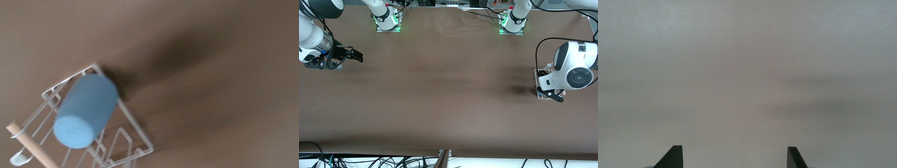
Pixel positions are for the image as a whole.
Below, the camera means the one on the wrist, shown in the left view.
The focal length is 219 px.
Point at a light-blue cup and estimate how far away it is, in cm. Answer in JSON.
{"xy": [86, 111], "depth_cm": 28.5}
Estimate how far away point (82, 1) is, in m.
0.335
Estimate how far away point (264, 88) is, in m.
0.378
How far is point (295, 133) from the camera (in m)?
0.420
